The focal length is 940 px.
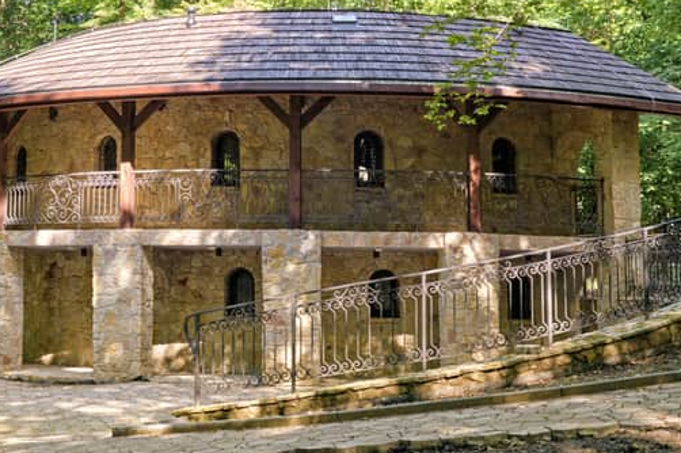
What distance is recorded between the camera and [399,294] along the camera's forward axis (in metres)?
13.2

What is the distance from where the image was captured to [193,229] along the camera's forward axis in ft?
54.7

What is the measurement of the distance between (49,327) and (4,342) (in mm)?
2337

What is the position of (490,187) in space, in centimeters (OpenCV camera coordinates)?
(305, -80, 1921)

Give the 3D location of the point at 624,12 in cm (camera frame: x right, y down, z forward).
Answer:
(1061, -798, 3487)

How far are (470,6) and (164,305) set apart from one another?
29.4ft

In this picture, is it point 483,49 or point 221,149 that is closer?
point 483,49

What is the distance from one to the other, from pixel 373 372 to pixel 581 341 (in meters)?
5.63

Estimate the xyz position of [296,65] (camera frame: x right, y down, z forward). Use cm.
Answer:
(-79, -287, 1662)

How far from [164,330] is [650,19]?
24.0 meters

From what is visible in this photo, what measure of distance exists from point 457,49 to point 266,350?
7.16m

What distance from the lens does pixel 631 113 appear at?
1876 centimetres

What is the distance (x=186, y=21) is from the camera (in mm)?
19372

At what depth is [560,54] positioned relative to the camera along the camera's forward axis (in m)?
19.0

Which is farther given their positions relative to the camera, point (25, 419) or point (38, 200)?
point (38, 200)

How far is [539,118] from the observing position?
1980cm

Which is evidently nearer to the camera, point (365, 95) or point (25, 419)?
point (25, 419)

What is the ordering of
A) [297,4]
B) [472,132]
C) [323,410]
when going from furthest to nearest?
[297,4] > [472,132] > [323,410]

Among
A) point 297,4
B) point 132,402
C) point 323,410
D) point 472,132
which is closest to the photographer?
point 323,410

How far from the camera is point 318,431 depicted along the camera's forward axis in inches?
369

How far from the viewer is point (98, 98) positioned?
53.8ft

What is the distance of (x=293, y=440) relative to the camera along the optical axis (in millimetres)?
8923

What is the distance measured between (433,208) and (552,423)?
427 inches
